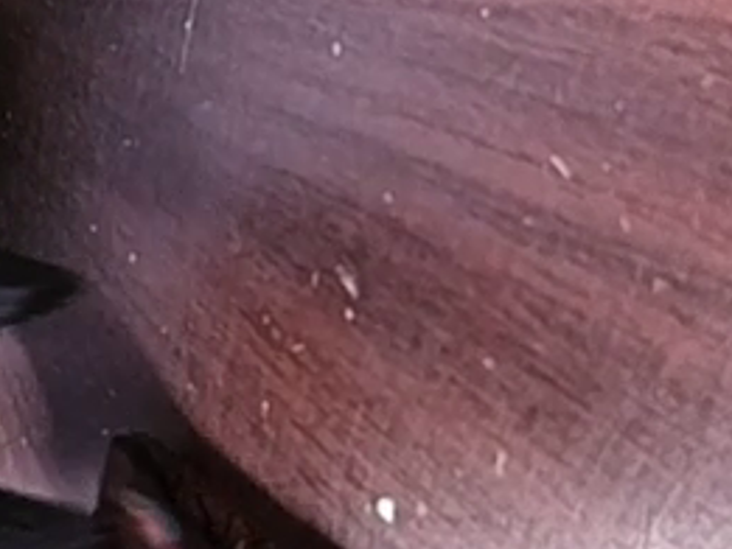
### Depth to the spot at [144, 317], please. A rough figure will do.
The camera is 7 inches from the spot at [144, 317].

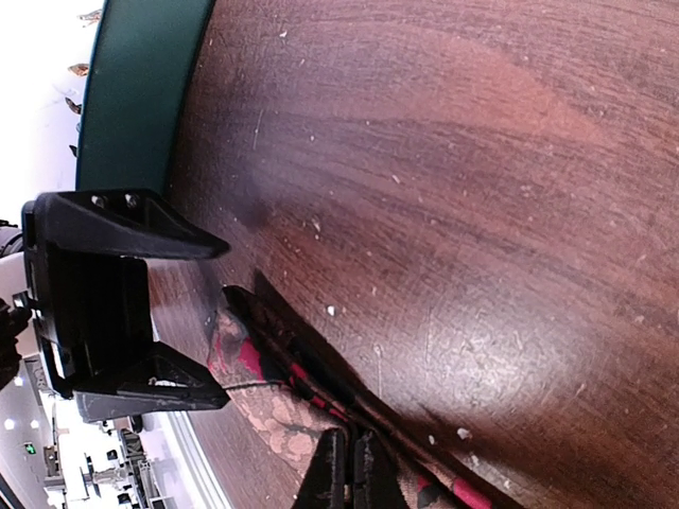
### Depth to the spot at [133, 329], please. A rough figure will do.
The camera is 7 inches from the spot at [133, 329].

